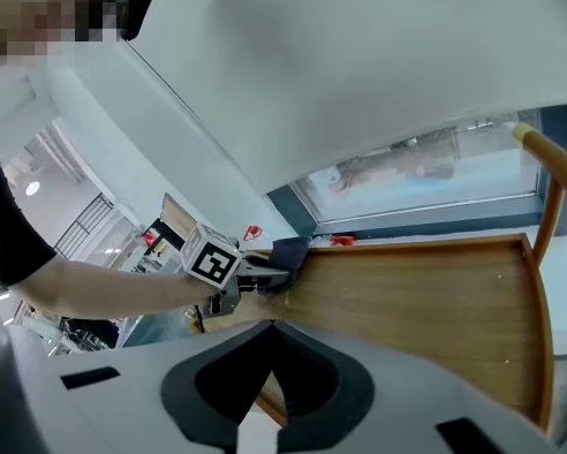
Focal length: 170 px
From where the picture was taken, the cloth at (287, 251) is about 361 mm away.
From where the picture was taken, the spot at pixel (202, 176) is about 558 mm away.
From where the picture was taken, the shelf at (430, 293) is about 180 mm away.
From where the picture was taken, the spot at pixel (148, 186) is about 650 mm away.
